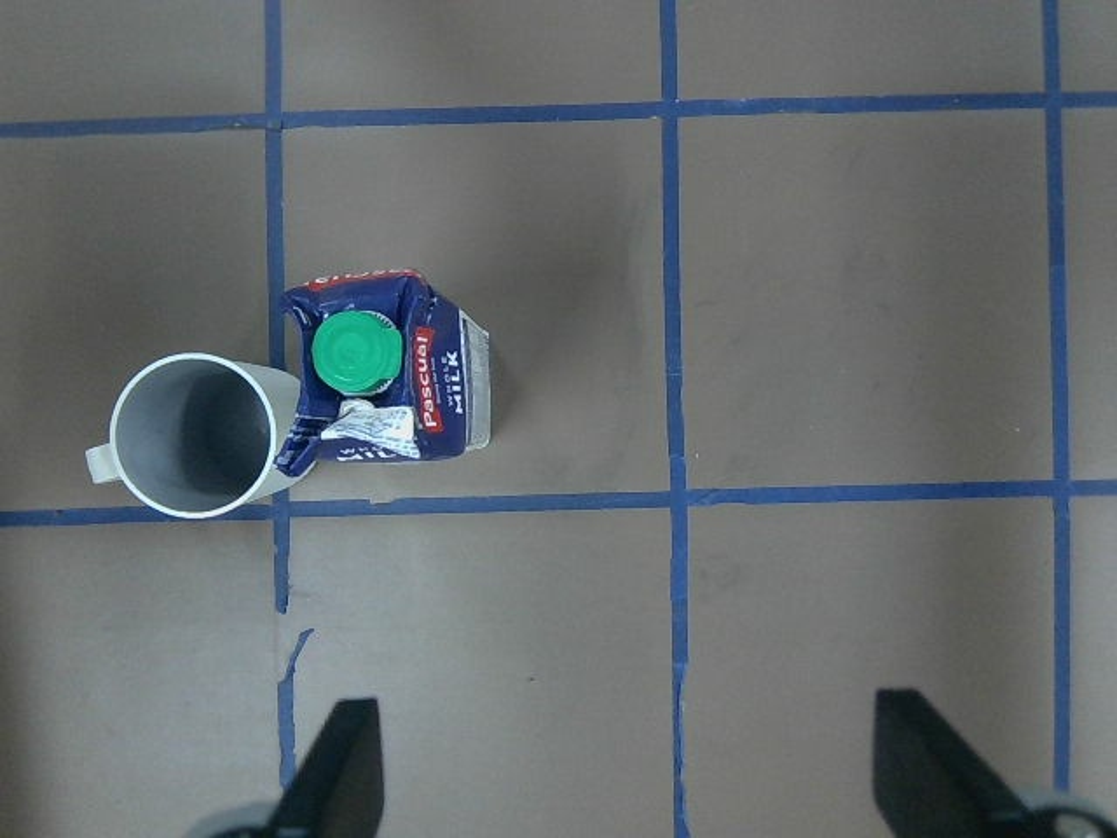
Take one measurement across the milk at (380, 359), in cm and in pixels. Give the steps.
Actual size ≈ 7.7 cm
Endpoints: (377, 271), (384, 461)
Size in the image = √((384 − 377)² + (461 − 271)²) = 190 px
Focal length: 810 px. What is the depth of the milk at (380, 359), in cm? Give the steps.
Depth = focal length × actual size / size in the image = 810 × 7.7 / 190 = 32.8 cm
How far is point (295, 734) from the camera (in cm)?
50.5
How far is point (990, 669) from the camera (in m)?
0.505
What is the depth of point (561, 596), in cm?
50.3
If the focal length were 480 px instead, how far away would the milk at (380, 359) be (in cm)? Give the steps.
Depth = focal length × actual size / size in the image = 480 × 7.7 / 190 = 19.5 cm
